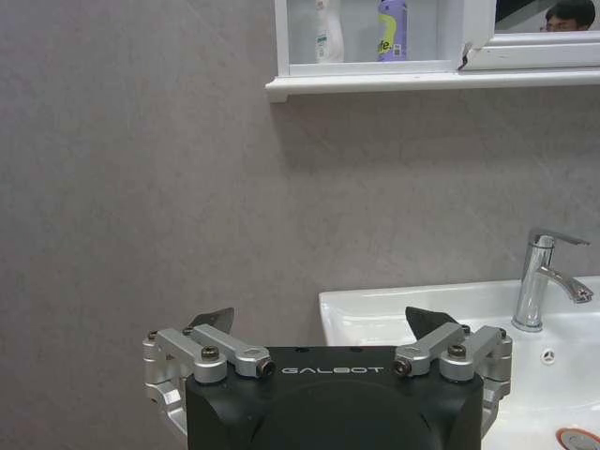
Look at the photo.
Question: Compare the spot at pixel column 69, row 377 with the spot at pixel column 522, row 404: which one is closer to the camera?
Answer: The spot at pixel column 522, row 404.

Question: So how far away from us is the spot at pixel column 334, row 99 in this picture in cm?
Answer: Around 65.7 centimetres.

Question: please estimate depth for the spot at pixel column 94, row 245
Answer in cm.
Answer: Around 68.9 centimetres.

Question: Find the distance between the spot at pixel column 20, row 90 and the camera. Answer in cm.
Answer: Around 62.5 centimetres.

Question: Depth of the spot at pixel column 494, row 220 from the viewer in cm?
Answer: Around 72.2 centimetres.

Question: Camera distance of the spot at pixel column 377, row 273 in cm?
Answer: Around 73.3 centimetres.

